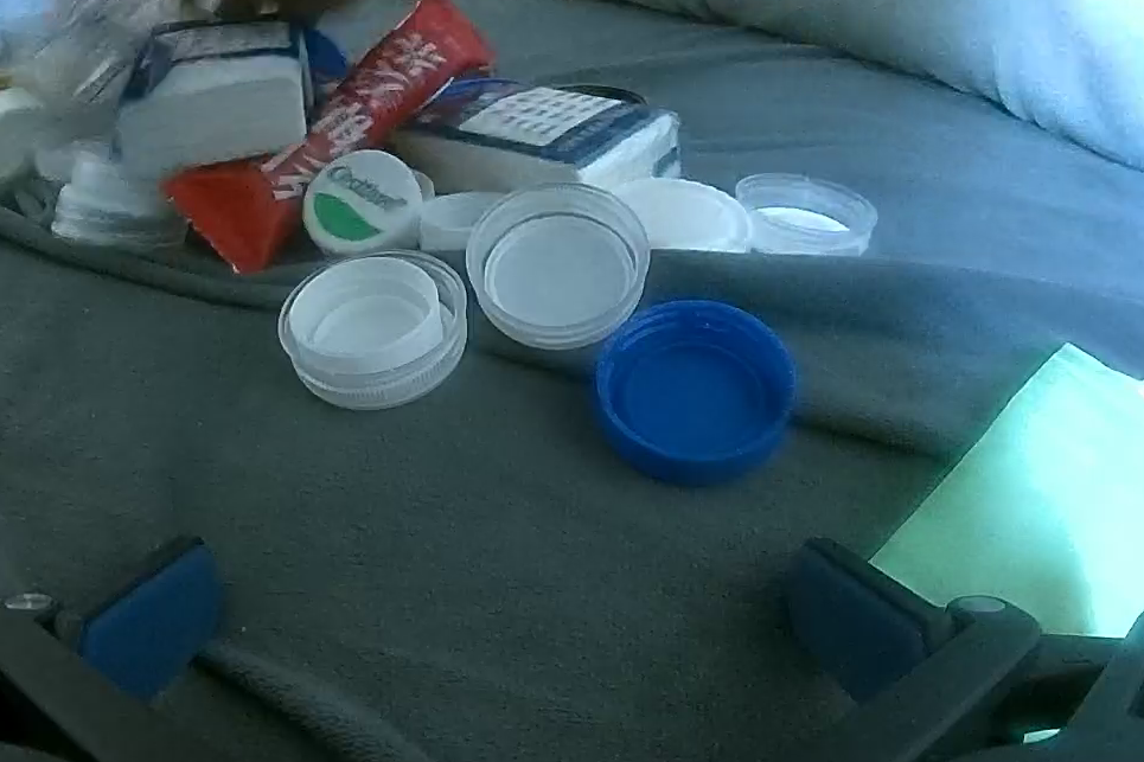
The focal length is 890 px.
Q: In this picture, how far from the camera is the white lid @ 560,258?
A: 19.3 cm or so.
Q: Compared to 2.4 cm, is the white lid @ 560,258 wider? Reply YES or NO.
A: YES
